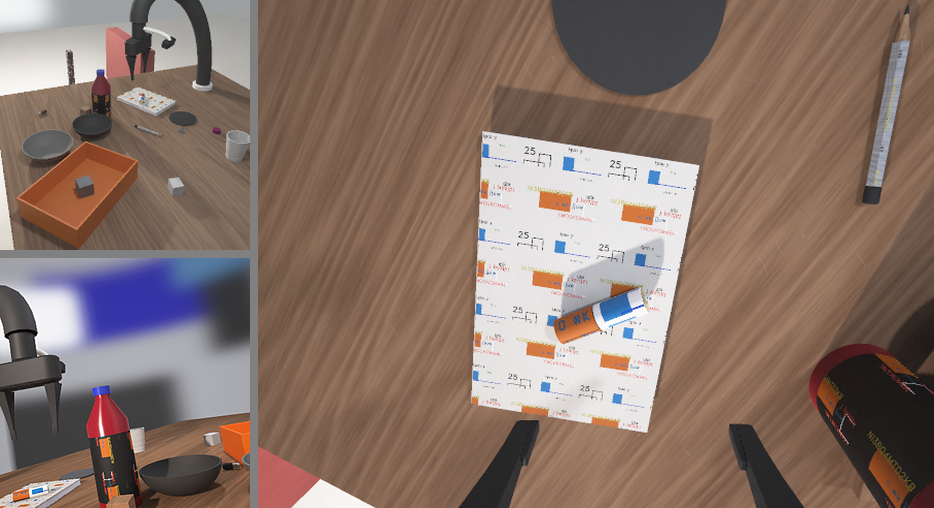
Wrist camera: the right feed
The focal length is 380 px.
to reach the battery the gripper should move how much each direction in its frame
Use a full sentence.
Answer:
The fingertips will meet the battery after a gripper-frame move of 0.9 inches to the left, 0.1 inches up and 3.9 inches forward.
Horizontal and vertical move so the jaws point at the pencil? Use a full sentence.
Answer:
Before approaching the pencil, the arm must first move 6.1 inches to the right and 5.2 inches up.
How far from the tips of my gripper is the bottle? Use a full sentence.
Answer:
Measured at the fingertips, my distance to the bottle is 5.9 inches.
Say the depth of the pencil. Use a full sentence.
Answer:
In this image, the depth of the pencil is roughly 9.2 inches.
